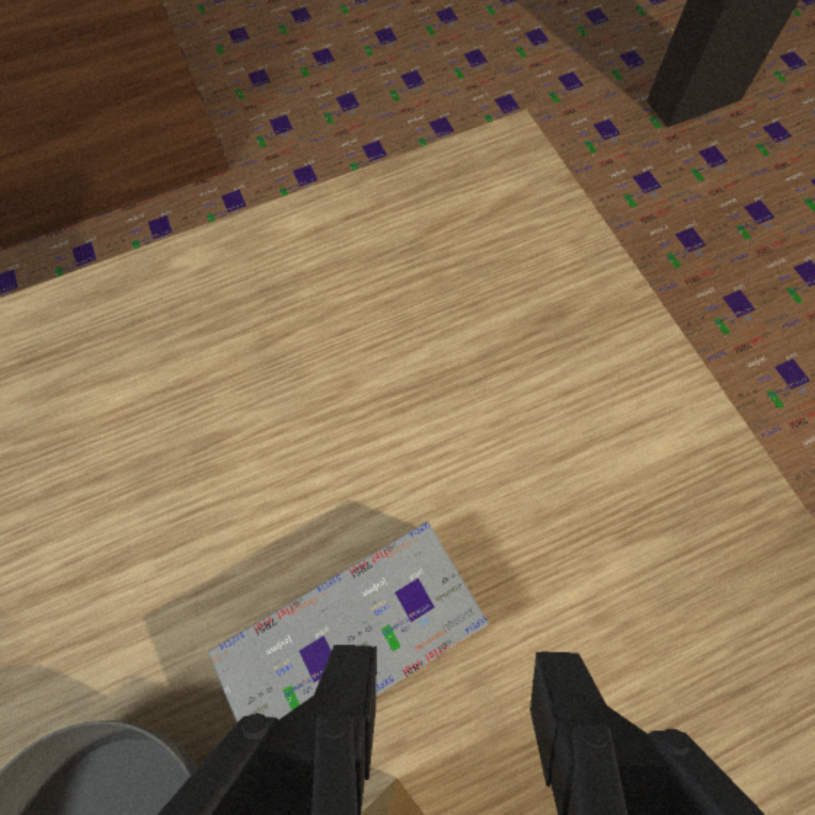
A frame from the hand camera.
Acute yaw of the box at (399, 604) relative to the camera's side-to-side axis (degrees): 30
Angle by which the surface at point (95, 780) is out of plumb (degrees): 90
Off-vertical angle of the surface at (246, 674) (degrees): 90
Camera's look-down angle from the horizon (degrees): 68
